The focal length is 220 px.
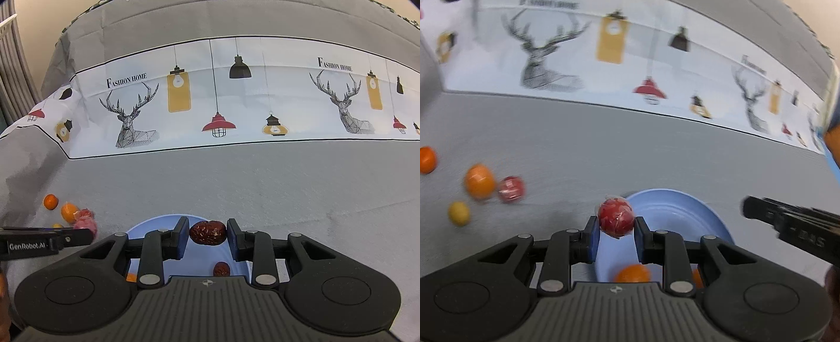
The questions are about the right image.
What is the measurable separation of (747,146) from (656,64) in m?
0.32

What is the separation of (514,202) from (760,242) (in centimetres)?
39.7

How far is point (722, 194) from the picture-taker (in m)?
0.38

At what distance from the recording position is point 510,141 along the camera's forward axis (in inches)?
11.27

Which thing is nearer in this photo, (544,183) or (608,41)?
(544,183)

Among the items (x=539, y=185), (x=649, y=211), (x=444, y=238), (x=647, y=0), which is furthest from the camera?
(x=647, y=0)

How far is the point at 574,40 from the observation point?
40.7 cm

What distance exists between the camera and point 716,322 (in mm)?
45

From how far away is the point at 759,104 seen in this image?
0.64 meters

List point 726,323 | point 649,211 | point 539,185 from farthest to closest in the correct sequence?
point 649,211 > point 539,185 > point 726,323

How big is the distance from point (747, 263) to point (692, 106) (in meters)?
0.51

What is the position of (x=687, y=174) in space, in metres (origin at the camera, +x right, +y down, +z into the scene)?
(0.099, 0.005, 0.373)

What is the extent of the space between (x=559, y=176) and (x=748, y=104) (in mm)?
624

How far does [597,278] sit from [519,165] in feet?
0.58

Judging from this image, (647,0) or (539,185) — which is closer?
(539,185)

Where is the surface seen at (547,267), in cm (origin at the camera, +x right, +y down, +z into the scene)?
(-2.9, 3.5, 6.9)

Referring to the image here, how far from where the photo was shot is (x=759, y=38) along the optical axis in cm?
52.6

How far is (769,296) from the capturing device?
0.05 metres

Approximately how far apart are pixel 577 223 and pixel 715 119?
446 mm

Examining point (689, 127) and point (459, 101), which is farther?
point (689, 127)

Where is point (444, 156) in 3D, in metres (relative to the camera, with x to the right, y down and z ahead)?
(-0.256, -0.019, 0.225)

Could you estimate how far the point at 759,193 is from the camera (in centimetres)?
41.7

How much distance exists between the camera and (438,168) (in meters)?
0.21
